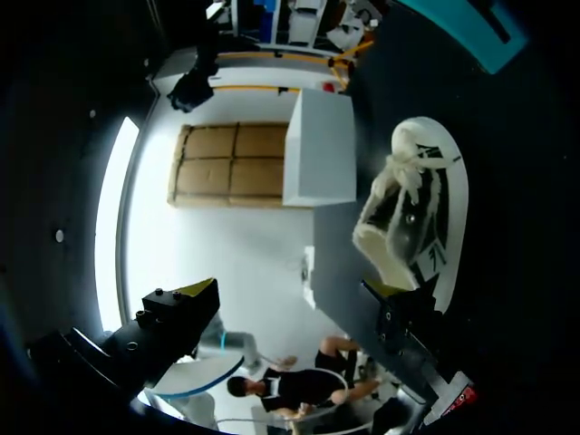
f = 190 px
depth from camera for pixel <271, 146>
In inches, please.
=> 63.0 in
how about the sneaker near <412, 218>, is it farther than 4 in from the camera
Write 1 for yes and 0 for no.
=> 1
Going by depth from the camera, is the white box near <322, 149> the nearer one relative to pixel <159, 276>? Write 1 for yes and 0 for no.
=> 1
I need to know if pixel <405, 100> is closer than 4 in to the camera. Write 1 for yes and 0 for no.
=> 0
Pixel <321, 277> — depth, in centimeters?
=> 68.5 cm
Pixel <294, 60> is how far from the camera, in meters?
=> 1.646 m
